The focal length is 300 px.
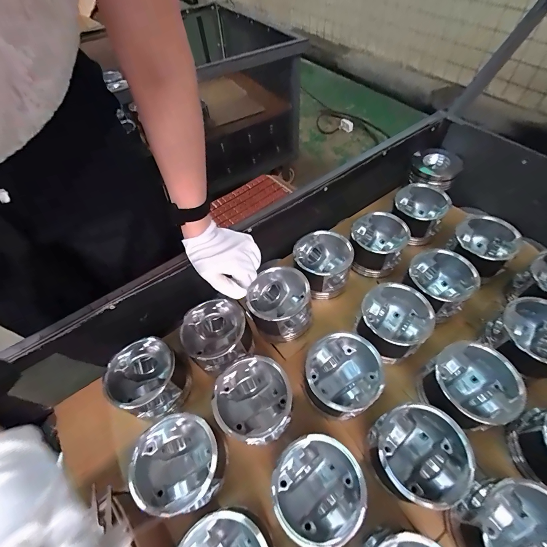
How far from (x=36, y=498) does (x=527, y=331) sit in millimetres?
669

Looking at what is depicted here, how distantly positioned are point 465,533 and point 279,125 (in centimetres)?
140.3

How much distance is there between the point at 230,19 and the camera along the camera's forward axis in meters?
1.352

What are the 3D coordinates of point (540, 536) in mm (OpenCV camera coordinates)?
(313, 308, 349)

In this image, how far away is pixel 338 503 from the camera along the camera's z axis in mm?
359

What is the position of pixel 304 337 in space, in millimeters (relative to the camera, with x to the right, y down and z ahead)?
(61, 126, 587)

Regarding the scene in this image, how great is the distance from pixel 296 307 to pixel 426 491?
0.291 meters

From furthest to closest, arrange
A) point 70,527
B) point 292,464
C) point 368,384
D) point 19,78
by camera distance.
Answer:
point 368,384 → point 292,464 → point 19,78 → point 70,527

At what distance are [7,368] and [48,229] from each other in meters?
0.231

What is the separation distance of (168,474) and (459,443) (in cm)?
40.0

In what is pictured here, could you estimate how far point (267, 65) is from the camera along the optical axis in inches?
50.49

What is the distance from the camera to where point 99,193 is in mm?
455

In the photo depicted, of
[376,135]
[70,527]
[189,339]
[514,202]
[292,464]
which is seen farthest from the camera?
[376,135]

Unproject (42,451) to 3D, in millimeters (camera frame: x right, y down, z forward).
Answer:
(-173, 133, 223)

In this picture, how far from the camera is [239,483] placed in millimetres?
446

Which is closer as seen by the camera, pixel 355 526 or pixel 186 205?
pixel 355 526

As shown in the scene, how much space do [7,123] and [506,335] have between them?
2.115ft

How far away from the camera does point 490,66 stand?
2.348 feet

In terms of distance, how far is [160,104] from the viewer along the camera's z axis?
32.4 cm

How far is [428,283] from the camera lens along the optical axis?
0.562 m

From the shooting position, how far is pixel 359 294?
618mm

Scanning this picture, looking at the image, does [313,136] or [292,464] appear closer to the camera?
[292,464]

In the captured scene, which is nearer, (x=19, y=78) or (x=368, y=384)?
(x=19, y=78)
